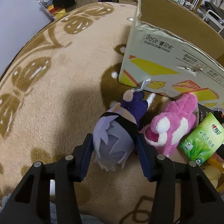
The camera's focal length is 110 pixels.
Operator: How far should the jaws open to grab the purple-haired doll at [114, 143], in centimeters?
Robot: around 4.3cm
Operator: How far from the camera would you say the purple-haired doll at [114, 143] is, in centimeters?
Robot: around 9.9cm
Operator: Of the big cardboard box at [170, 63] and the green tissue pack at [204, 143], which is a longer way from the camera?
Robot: the green tissue pack
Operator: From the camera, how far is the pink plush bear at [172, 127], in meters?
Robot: around 0.114m
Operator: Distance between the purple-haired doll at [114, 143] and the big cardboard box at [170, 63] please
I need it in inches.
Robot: around 3.8in
